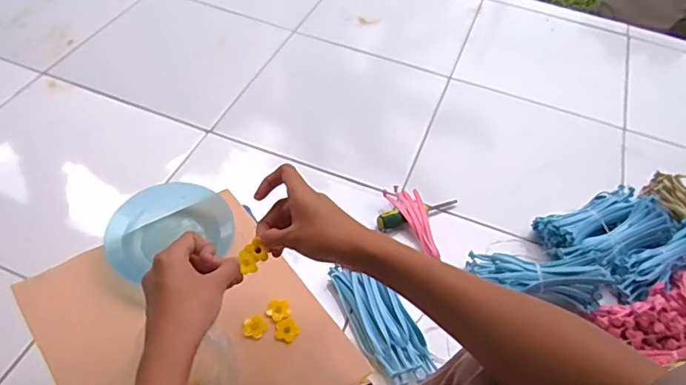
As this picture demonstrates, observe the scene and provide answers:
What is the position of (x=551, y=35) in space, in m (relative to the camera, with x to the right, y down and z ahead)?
(0.532, -0.401, 1.309)

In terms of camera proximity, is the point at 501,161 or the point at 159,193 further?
the point at 501,161

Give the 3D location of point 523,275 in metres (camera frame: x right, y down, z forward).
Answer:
(0.274, 0.127, 0.779)

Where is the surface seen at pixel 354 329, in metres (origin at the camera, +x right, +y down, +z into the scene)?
(0.017, 0.201, 0.756)

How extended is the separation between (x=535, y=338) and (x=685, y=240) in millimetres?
685

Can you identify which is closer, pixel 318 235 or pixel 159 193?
pixel 318 235

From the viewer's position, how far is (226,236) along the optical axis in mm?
555

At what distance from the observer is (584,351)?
297 mm

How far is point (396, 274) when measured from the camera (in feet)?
1.25

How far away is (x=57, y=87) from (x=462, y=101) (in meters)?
0.85

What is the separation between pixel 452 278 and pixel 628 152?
33.88 inches

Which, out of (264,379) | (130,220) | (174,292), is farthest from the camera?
(130,220)

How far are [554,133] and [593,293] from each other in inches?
16.49

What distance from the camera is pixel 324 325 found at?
0.52 metres

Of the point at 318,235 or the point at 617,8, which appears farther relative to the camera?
the point at 617,8

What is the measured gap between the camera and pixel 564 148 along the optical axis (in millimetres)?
1068

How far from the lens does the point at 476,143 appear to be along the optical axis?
3.879 feet

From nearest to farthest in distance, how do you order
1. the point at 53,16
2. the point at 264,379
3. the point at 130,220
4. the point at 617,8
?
the point at 264,379 < the point at 130,220 < the point at 53,16 < the point at 617,8

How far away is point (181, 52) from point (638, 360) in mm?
1105

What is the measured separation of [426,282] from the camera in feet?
1.20

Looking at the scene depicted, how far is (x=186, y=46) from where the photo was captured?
1164 millimetres

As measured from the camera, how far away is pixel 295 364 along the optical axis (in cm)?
48.5

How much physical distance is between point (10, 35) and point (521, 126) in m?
1.11
